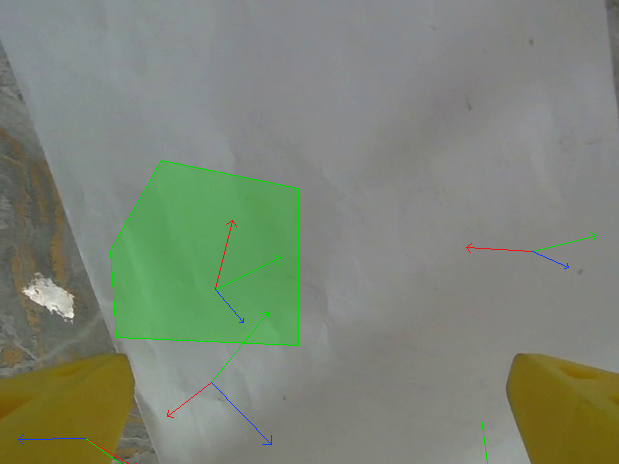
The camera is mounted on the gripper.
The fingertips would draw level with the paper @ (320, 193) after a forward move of 5.3 cm.
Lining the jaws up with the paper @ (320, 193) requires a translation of 0.0 cm right and 2.8 cm up.
